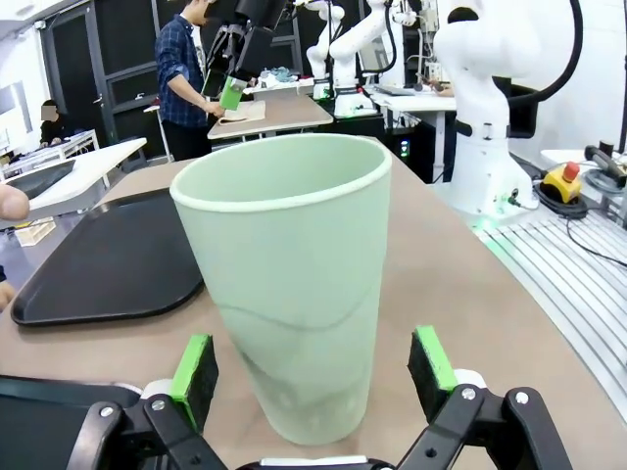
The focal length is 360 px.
Prompt: depth of the spot at (323, 415)
Tell me briefly.
Response: The spot at (323, 415) has a depth from the camera of 0.166 m.

Prompt: depth of the tumbler at pixel (294, 274)
Tell me briefly.
Response: The tumbler at pixel (294, 274) has a depth from the camera of 0.112 m.

Prompt: depth of the spot at (311, 14)
Tell me briefly.
Response: The spot at (311, 14) has a depth from the camera of 3.829 m.

Prompt: depth of the spot at (538, 97)
Tell me briefly.
Response: The spot at (538, 97) has a depth from the camera of 0.629 m.

Prompt: depth of the spot at (407, 399)
Tell me briefly.
Response: The spot at (407, 399) has a depth from the camera of 0.206 m.

Prompt: depth of the spot at (217, 272)
Tell me briefly.
Response: The spot at (217, 272) has a depth from the camera of 0.120 m.

Prompt: What's the depth of the spot at (169, 353) in this frame? Tell me briefly.
Response: The spot at (169, 353) is at a depth of 0.259 m.

Prompt: If I drew a straight line from the spot at (323, 415) to the tumbler at pixel (294, 274), how long would it be? Tell me briefly.
Response: The distance separating the spot at (323, 415) and the tumbler at pixel (294, 274) is roughly 0.096 m.

